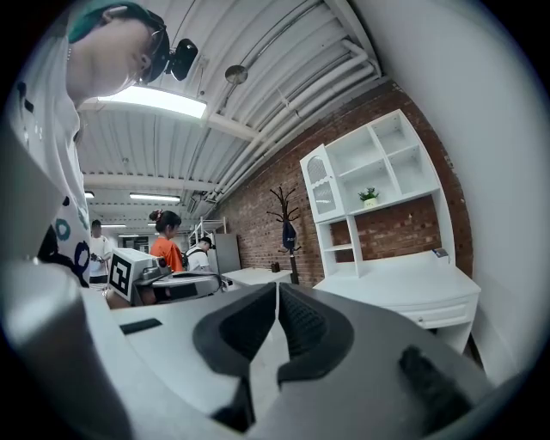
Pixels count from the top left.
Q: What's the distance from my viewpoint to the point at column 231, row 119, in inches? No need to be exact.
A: around 63 in
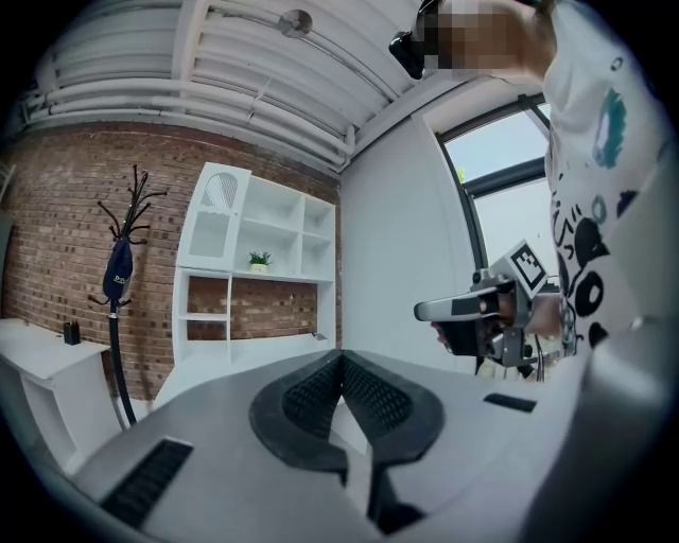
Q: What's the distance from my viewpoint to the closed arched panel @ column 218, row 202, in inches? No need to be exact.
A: around 30 in
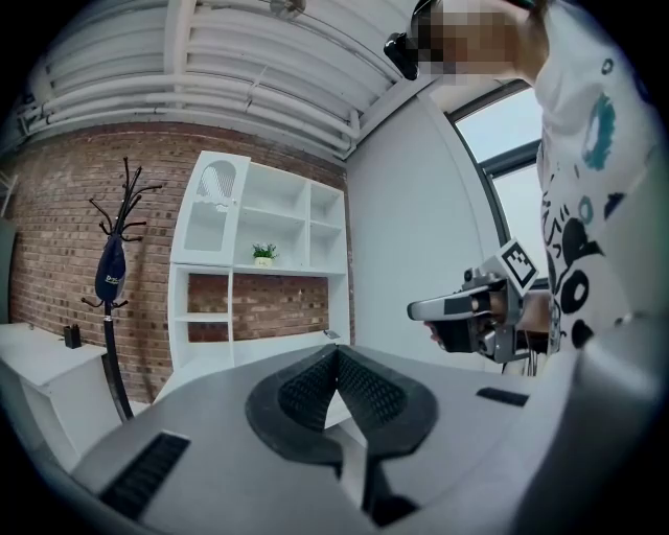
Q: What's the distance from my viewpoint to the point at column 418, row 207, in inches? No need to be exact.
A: around 39 in
